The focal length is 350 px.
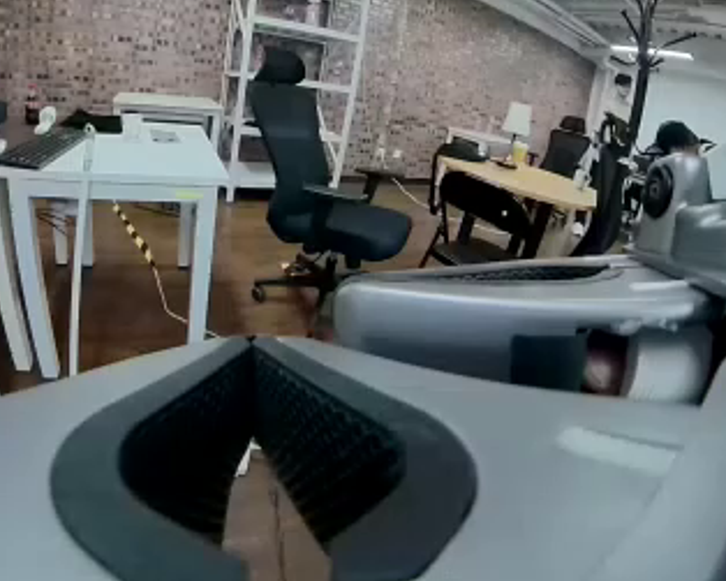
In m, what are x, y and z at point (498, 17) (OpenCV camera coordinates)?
(2.032, -3.280, 3.750)

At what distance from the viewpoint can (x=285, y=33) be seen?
2.389 metres

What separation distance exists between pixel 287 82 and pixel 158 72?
1655 mm

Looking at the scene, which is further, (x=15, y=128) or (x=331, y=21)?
(x=331, y=21)

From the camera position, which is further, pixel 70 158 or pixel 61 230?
pixel 61 230

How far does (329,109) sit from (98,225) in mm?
2400

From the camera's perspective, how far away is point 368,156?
370.8cm

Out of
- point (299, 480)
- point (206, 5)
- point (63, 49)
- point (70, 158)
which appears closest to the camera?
point (299, 480)

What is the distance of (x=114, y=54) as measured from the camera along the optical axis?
1.796 m

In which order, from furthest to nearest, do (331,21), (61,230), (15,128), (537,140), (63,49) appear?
1. (537,140)
2. (331,21)
3. (63,49)
4. (61,230)
5. (15,128)

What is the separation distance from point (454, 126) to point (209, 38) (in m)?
3.166

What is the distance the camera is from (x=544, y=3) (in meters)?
3.475

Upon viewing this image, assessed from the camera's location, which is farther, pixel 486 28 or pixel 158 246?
pixel 486 28

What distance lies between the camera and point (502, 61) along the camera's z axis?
13.631ft

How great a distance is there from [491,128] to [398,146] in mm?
1690

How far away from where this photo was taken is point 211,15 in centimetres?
206.3

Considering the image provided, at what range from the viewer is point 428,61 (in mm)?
3491

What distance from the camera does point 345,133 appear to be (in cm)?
271.5

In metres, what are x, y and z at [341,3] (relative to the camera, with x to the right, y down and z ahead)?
(-0.026, -2.621, 2.588)

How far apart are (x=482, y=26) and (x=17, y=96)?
5145 millimetres

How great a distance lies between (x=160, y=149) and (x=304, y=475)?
3.599 feet

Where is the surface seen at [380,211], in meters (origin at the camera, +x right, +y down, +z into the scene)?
(0.083, -0.334, 1.536)

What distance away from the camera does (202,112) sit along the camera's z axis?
6.637 ft
